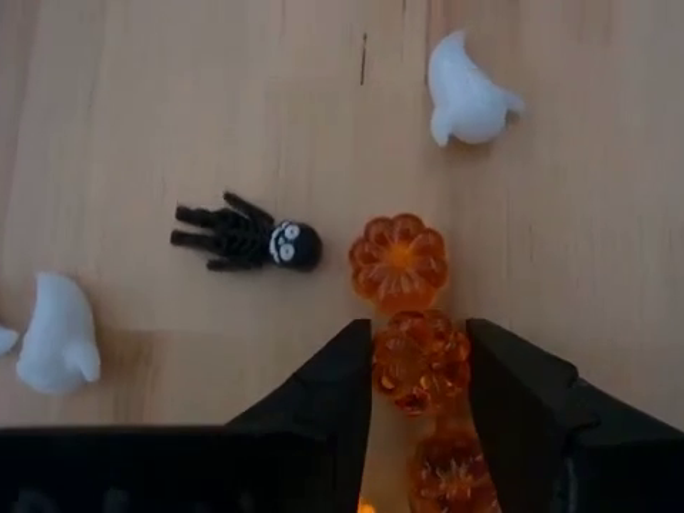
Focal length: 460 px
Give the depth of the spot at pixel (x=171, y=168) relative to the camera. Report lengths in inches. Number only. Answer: 4.9
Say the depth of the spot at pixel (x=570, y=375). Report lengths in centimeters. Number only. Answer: 7.4
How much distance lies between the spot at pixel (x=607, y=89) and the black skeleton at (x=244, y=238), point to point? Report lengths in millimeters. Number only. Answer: 97
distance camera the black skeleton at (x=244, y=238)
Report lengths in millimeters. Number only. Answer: 110
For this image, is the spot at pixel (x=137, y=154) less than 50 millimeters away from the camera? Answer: nope
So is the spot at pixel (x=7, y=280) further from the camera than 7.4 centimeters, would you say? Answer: yep
